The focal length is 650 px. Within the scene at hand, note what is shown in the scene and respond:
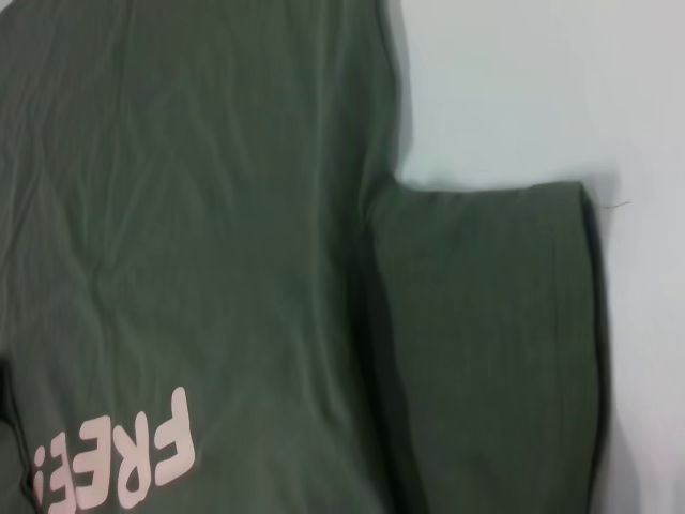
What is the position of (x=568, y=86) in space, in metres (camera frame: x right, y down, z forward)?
(0.083, -0.066, 0.247)

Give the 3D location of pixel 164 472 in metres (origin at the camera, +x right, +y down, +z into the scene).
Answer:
(-0.098, 0.114, 0.350)

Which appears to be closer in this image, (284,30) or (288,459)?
(288,459)

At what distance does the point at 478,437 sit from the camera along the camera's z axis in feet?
0.78

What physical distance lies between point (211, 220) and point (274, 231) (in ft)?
0.18

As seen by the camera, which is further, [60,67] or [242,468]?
[60,67]

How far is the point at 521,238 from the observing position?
244 mm

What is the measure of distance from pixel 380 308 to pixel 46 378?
292mm

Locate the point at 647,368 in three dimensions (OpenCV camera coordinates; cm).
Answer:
(9.5, 3.5, 20.9)

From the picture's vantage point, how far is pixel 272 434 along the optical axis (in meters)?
0.30

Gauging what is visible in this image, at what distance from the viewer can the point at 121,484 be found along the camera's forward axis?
371mm

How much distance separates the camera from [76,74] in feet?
1.76

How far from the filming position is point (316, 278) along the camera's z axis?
302 millimetres

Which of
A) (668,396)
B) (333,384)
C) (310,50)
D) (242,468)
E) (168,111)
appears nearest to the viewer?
(668,396)

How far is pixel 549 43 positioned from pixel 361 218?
0.10m

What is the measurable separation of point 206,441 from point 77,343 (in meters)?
0.16

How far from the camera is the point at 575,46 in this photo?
249mm

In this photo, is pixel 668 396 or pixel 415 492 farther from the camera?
pixel 415 492

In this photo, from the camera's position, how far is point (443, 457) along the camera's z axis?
9.61 inches

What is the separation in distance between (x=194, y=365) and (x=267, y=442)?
0.07m

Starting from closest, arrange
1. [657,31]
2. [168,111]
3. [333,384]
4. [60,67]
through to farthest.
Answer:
[657,31] → [333,384] → [168,111] → [60,67]

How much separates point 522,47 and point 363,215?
0.315ft

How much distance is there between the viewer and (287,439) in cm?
29.3
